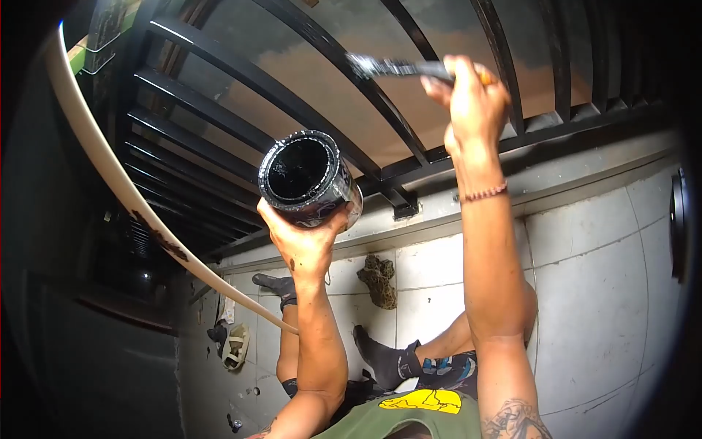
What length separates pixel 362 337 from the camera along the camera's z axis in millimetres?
616

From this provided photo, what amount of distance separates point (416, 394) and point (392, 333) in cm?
26.6

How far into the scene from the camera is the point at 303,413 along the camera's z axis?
0.736ft

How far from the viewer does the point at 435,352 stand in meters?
0.443

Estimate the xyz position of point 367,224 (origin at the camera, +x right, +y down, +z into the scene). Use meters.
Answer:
(0.068, -0.005, 0.620)

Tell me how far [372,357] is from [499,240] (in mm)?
519

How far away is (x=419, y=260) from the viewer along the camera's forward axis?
62.5 centimetres

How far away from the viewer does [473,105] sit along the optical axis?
0.146 metres

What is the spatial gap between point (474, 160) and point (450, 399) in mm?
388

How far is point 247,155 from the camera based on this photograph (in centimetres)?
39.3

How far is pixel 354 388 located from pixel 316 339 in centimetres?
38.1

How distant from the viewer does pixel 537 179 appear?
13.37 inches

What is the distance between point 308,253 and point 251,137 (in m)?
0.228

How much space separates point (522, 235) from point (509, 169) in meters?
0.185

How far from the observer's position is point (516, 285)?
0.178 meters

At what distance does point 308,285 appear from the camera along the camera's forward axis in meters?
0.262

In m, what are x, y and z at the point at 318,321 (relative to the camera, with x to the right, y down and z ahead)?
(-0.031, 0.124, 0.274)

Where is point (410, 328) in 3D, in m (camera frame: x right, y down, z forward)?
(0.195, 0.292, 0.576)
